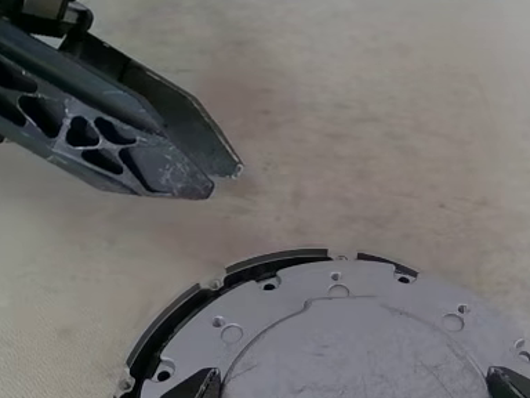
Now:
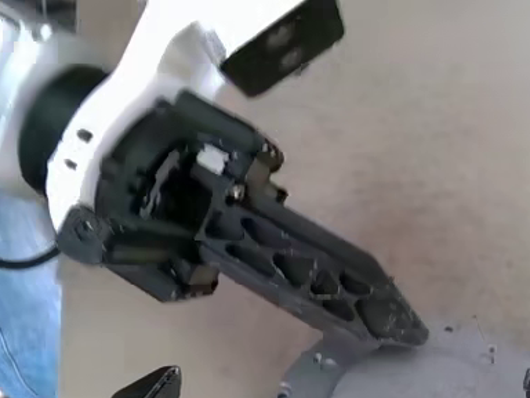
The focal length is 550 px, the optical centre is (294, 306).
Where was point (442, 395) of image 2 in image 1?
moved
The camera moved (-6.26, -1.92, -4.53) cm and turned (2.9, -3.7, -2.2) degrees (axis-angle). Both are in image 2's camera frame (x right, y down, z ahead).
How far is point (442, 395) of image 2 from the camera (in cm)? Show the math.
Same point in image 1: it moved, so can't triangulate
Depth by eye ≈ 16.5 cm
